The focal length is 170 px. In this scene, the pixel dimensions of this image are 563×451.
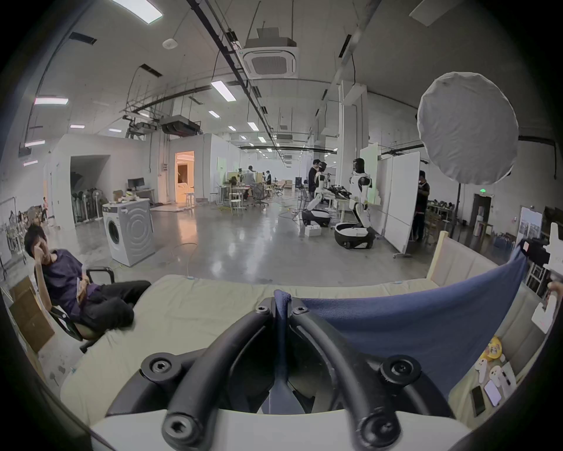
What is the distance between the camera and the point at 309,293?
91.5 cm

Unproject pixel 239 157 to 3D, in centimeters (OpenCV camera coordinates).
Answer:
(-180.1, -293.4, 659.6)

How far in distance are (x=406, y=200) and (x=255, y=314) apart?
3188 millimetres

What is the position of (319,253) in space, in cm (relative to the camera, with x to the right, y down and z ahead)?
(59.8, 44.2, 260.4)

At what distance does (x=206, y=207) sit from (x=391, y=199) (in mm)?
5814

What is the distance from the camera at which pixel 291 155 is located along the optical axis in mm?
6637

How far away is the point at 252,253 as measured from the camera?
2.583 m

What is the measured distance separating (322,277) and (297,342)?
201.4 cm

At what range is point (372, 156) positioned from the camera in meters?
3.387

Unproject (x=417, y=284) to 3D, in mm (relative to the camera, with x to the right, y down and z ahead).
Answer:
(985, 424, 907)

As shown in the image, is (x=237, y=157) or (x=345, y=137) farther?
(x=237, y=157)

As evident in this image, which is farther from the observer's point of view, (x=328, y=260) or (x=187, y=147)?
(x=187, y=147)

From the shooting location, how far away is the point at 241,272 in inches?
80.19

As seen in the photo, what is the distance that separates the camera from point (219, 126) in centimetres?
613.7

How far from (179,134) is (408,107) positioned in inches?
376.40

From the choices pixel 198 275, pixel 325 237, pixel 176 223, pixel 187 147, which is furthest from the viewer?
pixel 187 147

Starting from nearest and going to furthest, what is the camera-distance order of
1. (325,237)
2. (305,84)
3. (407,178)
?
(407,178) < (325,237) < (305,84)

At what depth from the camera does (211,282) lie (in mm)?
948

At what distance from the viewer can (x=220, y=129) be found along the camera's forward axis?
622.8 centimetres

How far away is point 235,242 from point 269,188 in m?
4.022

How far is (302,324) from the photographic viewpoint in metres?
0.075

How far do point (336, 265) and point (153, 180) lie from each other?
23.562ft

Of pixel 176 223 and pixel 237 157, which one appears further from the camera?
pixel 237 157
